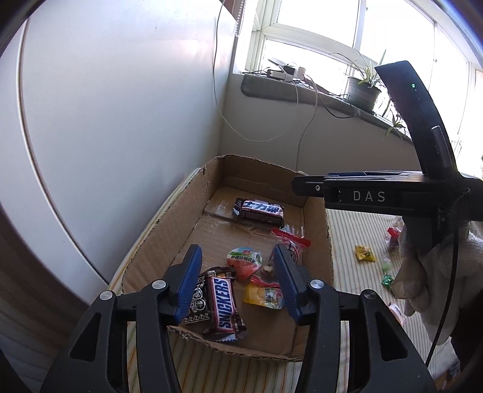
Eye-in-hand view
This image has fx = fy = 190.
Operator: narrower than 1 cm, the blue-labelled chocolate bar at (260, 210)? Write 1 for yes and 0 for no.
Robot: 0
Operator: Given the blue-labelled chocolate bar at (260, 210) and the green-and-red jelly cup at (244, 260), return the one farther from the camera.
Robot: blue-labelled chocolate bar
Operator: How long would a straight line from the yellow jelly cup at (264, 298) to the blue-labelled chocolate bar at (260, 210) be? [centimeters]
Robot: 12.5
